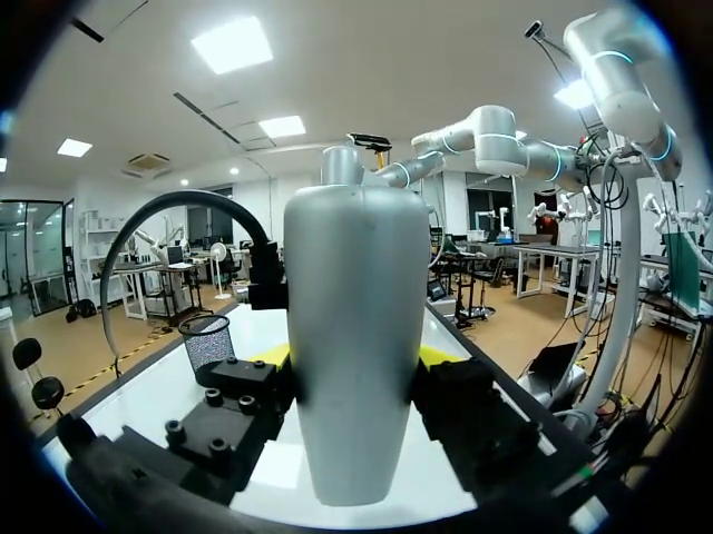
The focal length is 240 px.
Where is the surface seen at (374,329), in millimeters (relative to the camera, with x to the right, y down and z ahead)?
(6, 22, 73)

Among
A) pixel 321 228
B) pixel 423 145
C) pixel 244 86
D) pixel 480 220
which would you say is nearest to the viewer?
pixel 321 228

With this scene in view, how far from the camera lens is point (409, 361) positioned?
8.1 cm

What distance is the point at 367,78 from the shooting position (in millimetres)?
1969

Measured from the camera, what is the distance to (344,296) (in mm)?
71

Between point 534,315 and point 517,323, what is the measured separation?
35.9 cm

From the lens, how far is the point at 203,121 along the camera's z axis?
7.334 feet

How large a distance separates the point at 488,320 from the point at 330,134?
11.598 ft

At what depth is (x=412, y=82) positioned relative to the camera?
2.031 metres

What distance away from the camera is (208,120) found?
7.385 feet

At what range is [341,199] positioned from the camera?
6.9 cm

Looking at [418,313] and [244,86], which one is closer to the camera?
[418,313]

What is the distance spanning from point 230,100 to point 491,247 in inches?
186.75

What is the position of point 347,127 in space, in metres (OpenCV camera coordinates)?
(-0.142, -2.056, 3.233)

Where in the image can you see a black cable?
[173,198]

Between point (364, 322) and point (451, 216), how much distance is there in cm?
547.7

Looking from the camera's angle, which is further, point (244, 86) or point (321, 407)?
point (244, 86)

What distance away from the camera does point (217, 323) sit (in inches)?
12.84
